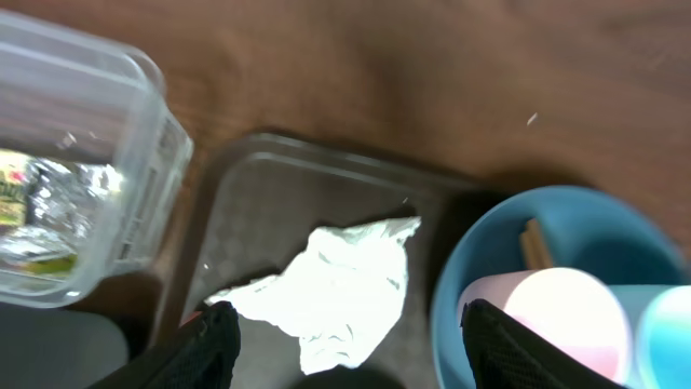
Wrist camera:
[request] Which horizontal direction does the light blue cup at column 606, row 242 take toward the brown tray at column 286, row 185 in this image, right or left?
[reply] left
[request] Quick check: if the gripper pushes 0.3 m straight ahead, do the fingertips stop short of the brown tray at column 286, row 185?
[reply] No
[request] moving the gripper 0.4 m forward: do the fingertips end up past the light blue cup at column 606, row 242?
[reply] Yes
